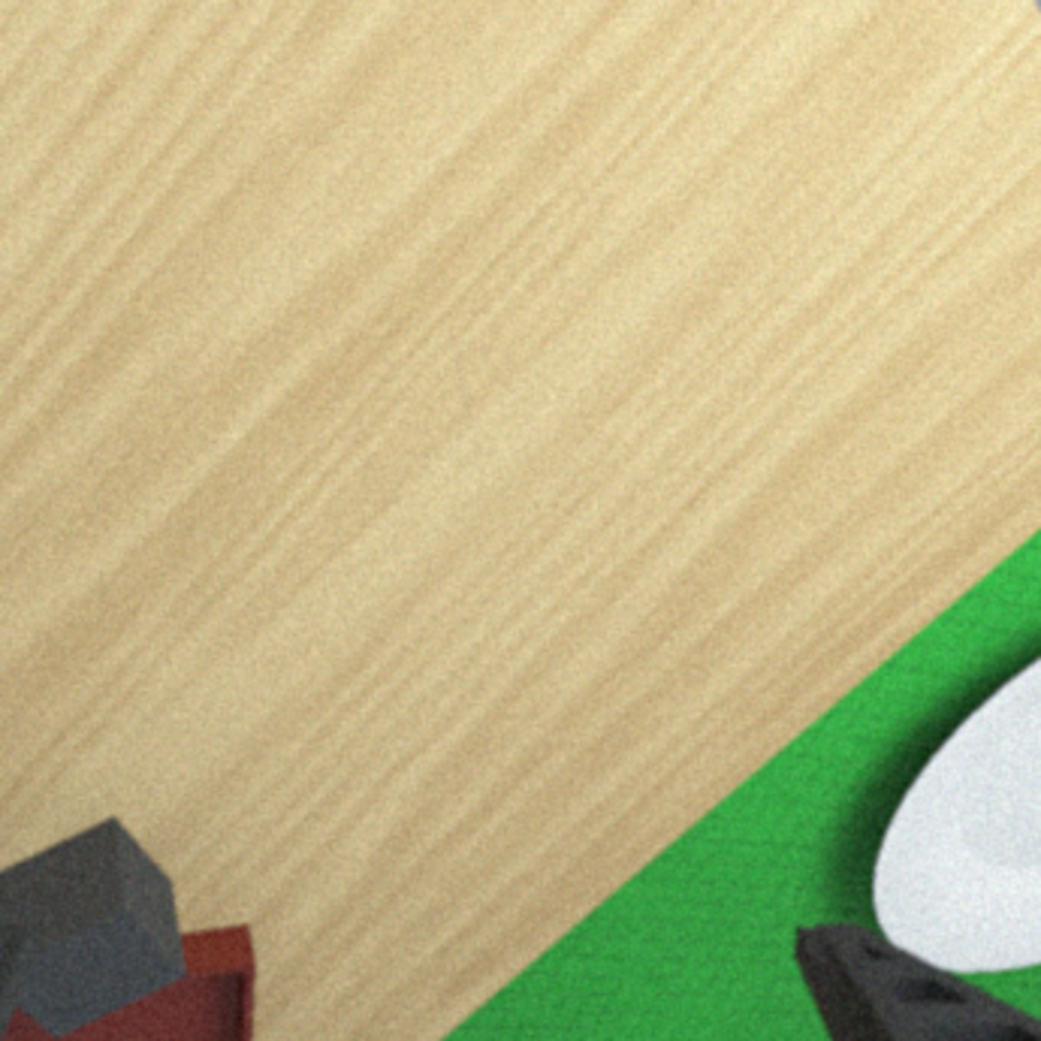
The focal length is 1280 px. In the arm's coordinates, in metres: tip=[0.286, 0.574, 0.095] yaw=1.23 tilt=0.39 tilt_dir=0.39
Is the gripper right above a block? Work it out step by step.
Block: at (92, 924)
Where the gripper would land: (247, 423)
Error right in the image ~ -0.045 m
Error up in the image ~ -0.098 m
Image right, in the arm's axes = (cos(yaw), sin(yaw)) = (cos(1.23), sin(1.23)) = (0.334, 0.942)
Image up, in the arm's axes = (-sin(yaw), cos(yaw)) = (-0.942, 0.334)
Move = error right * image right + error up * image up = -0.045 * (0.334, 0.942) + (-0.098) * (-0.942, 0.334) = (0.077, -0.075) m
Target = tip + move = (0.286, 0.574) + (0.077, -0.075) = (0.363, 0.499) m
Distance to move = sqrt(0.077**2 + (-0.075)**2) = 0.107 m
Lined up (within 0.02 m)? 0.107 >= 0.02, so no
